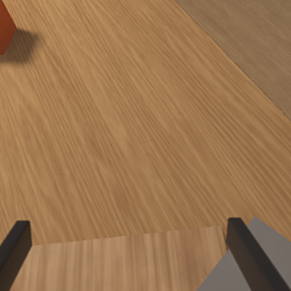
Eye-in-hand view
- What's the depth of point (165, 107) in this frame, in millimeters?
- 262mm
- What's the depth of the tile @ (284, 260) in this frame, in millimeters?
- 191mm
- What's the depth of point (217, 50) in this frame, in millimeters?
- 288mm
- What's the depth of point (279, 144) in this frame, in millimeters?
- 235mm
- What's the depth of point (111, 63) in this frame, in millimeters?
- 294mm
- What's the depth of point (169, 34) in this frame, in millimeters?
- 305mm
